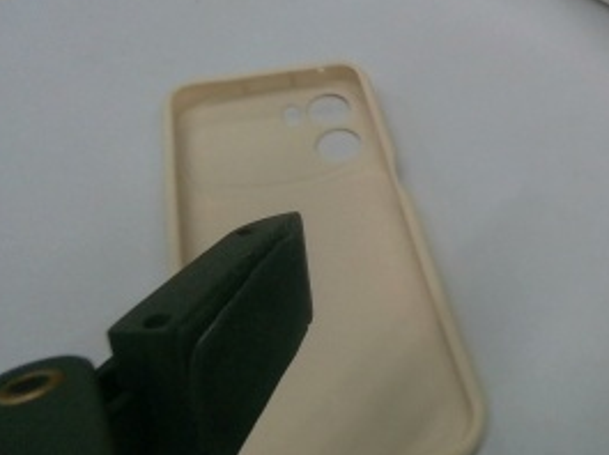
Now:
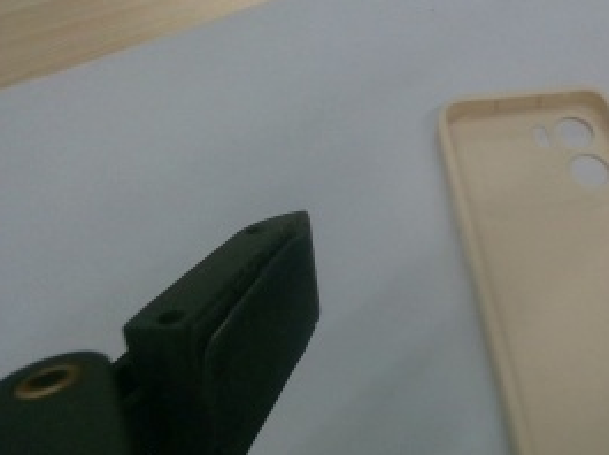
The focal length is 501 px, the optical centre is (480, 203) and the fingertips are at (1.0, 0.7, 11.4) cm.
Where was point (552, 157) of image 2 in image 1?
[300, 134]
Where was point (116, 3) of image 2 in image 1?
out of view
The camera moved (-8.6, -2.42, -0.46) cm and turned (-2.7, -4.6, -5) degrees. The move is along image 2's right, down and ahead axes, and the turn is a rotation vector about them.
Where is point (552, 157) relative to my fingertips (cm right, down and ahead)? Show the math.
Match in image 1: (300, 134)
Lens distortion: small
Without the rotation = (300, 134) rotated by (2.7, 4.6, 5) degrees = (350, 98)
Shift in x = 350 - 552 = -202 px
Pixels from centre = 350 - 480 = -130 px
Depth = (focal length * move right - pixels from centre * move ahead) / shift = (501 * (-8.6) - (-130) * (-0.46)) / (-202) = (-4308.6 - 59.8) / (-202) = -4368.4 / (-202) = 21.6 cm
Right of the camera = (x - centre x) * depth / focal length = (552 - 480) * 21.6 / 501 = 3.1 cm
Down from the camera = (y - centre y) * depth / focal length = (157 - 203) * 21.6 / 501 = -2.0 cm
From the fingertips = (right, down, depth) - fingertips = (3.1, -2.0, 21.6) - (1.0, 0.7, 11.4) = (2.1, -2.7, 10.2) cm
If I closed now, would that point be between the fingertips? no
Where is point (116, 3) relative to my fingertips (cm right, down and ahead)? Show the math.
Match in image 1: out of view, so can't triangulate
Depth: about 25.3 cm
Right of the camera: about -18.7 cm
Down from the camera: about -10.2 cm
From the fingertips = (right, down, depth) - fingertips = (-18.7, -10.2, 25.3) - (1.0, 0.7, 11.4) = (-19.7, -10.9, 13.9) cm
If I closed now, would that point be between the fingertips? no
